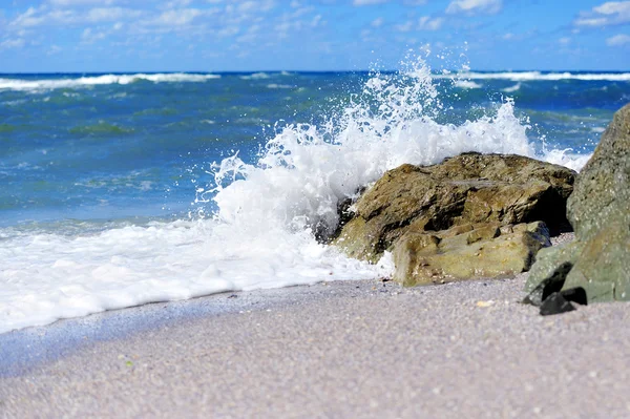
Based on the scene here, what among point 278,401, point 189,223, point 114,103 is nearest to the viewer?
point 278,401

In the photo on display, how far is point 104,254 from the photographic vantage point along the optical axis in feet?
23.9

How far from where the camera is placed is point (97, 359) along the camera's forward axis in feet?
14.3

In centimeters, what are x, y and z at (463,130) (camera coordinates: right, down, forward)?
(146, -77, 777)

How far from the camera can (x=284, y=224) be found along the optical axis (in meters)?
7.23

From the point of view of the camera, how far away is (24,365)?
4375 mm

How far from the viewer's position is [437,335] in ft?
13.1

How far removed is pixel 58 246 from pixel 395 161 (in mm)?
3377

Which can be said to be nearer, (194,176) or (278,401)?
(278,401)

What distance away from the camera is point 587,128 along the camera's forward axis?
19.2 metres

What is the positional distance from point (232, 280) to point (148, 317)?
97 cm

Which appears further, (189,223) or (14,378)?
(189,223)

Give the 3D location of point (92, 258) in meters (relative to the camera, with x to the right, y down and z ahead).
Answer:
(-1.99, 0.44, 7.10)

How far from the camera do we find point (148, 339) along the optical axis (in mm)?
4664

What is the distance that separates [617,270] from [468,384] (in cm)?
137

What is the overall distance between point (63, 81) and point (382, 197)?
1594 inches

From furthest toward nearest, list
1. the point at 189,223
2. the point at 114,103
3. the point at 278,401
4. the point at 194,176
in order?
the point at 114,103 > the point at 194,176 > the point at 189,223 > the point at 278,401

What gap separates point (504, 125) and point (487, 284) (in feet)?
11.2

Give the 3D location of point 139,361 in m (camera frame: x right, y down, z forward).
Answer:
(-0.93, 0.81, 4.20)

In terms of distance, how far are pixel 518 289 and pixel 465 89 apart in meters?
25.6

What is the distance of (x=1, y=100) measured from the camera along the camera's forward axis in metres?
27.7

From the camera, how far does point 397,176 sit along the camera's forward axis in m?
6.92
